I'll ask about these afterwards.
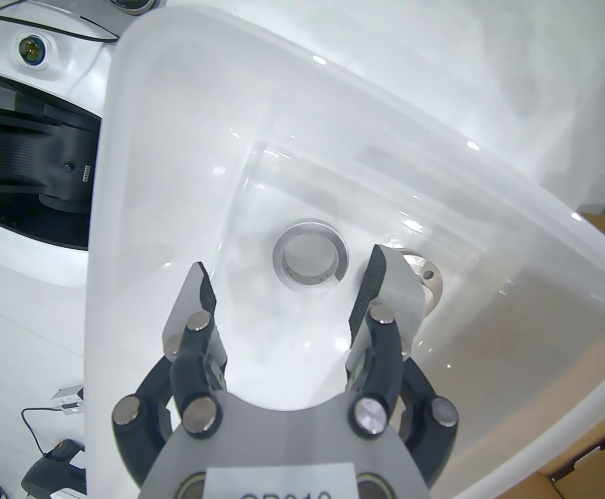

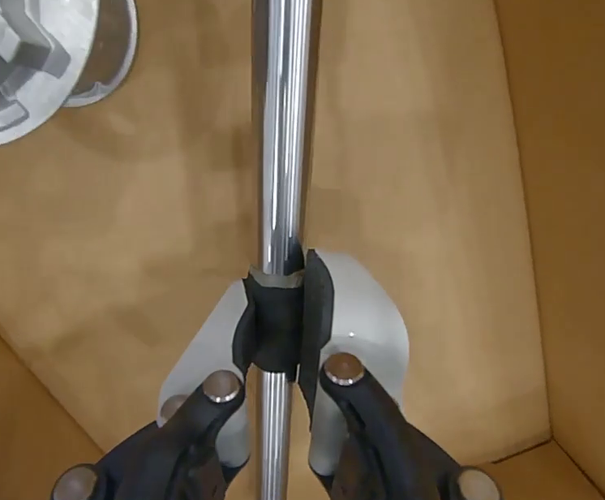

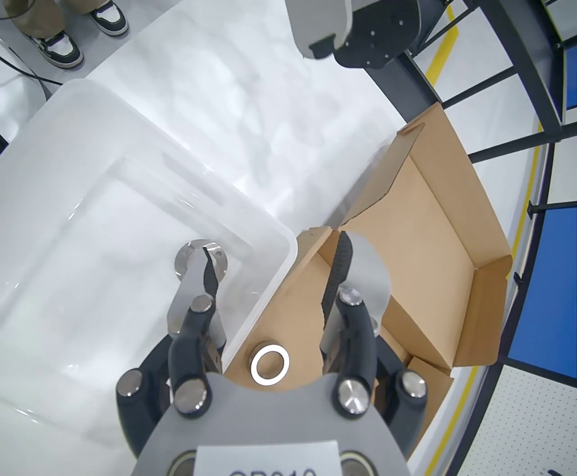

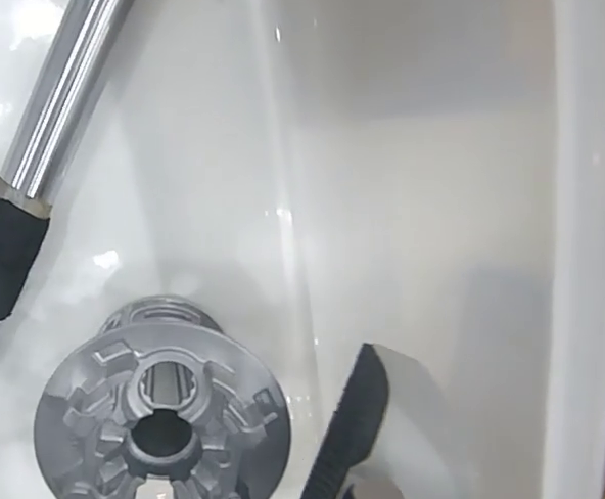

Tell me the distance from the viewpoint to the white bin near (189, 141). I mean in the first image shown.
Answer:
Approx. 14.7 centimetres.
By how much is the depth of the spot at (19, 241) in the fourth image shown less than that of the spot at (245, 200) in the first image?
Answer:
3.1 centimetres.
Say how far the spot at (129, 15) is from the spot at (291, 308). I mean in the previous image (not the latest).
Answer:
Approx. 129.5 centimetres.
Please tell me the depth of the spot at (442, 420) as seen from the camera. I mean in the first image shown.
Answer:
Approx. 6.0 centimetres.
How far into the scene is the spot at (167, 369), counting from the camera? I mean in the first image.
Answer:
Approx. 7.7 centimetres.
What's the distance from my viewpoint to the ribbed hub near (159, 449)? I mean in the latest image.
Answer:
Approx. 9.9 centimetres.
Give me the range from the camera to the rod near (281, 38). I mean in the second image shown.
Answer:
Approx. 8.4 centimetres.
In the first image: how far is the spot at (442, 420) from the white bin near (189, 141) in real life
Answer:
Approx. 18.4 centimetres.
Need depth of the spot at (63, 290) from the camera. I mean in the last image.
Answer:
Approx. 14.7 centimetres.
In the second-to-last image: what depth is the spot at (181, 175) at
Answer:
Approx. 23.7 centimetres.
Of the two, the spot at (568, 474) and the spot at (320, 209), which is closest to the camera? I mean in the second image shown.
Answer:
The spot at (320, 209).
